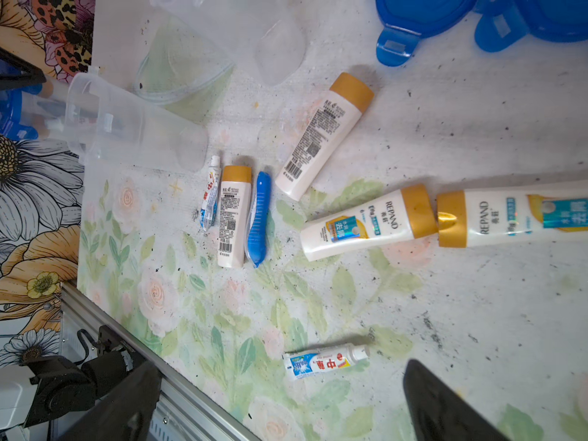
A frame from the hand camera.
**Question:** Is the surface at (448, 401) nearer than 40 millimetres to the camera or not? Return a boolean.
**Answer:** False

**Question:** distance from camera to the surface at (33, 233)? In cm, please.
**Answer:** Looks like 51.4 centimetres.

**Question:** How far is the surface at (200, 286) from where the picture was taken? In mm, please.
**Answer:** I'd estimate 359 millimetres.

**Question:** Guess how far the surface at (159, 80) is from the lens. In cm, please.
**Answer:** That's 39.9 centimetres.

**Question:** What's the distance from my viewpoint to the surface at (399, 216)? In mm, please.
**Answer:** Maybe 218 millimetres.

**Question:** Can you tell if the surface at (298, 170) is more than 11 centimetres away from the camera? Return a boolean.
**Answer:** True

